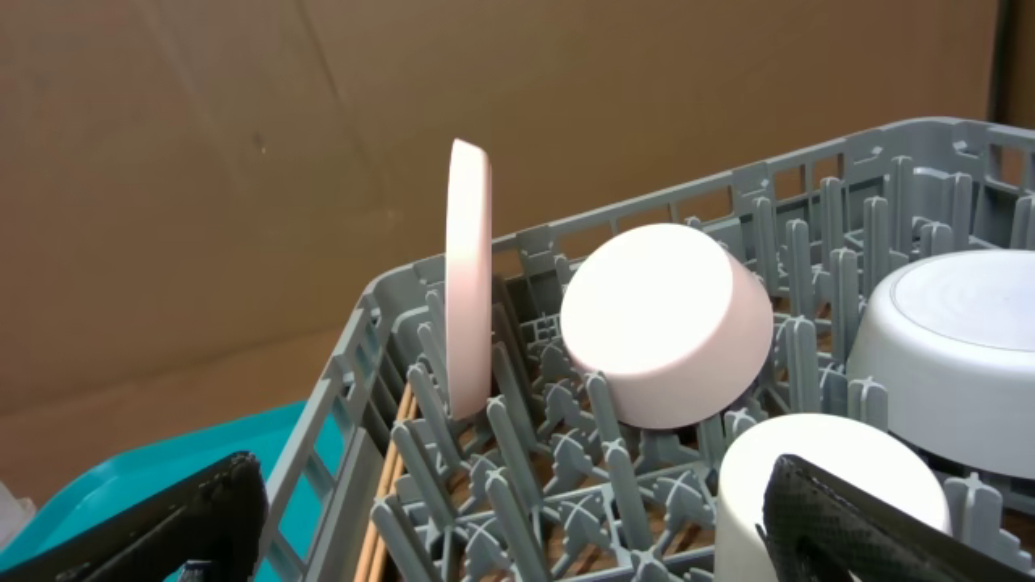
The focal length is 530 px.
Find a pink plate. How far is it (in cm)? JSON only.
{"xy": [469, 204], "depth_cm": 27.2}
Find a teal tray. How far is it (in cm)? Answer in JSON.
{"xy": [146, 469], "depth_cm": 47.8}
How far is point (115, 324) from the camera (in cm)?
65.9
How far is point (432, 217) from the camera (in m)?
0.60
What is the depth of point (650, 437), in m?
0.30
